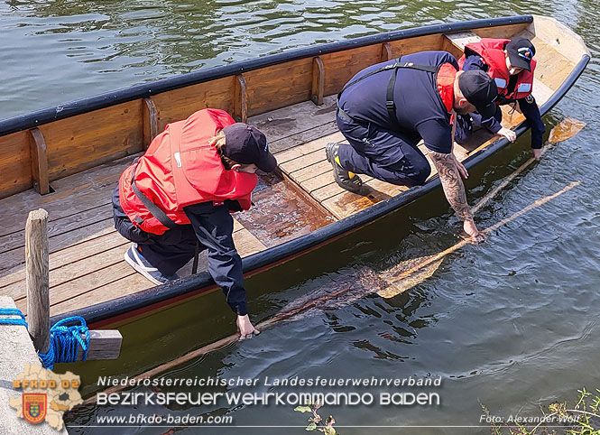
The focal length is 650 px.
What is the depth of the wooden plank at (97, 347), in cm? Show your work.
Opposite edges: (78, 348), (121, 348)
Real size ~ 24.2 cm
Apparent size = 121 - 78 = 43 px
Depth = focal length * real size / apparent size = 650 * 24.2 / 43 = 365.8 cm
